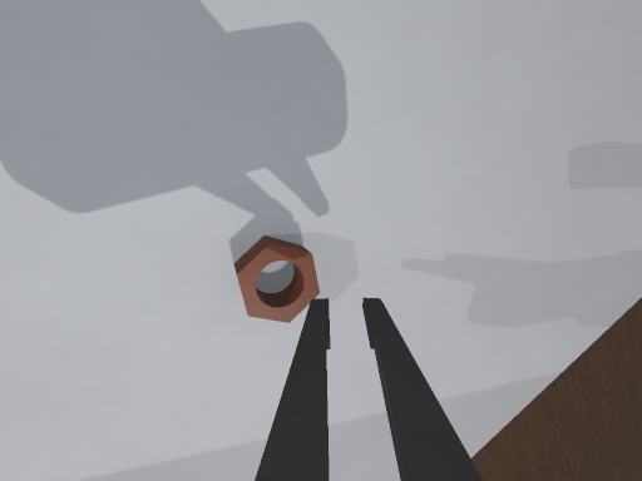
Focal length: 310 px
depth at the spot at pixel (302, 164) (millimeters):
167
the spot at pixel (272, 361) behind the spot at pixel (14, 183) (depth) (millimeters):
56
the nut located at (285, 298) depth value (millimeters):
166
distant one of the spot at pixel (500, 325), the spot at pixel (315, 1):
spot at pixel (500, 325)
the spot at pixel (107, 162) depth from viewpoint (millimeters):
137
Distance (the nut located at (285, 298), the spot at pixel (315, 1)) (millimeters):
152
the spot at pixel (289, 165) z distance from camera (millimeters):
165
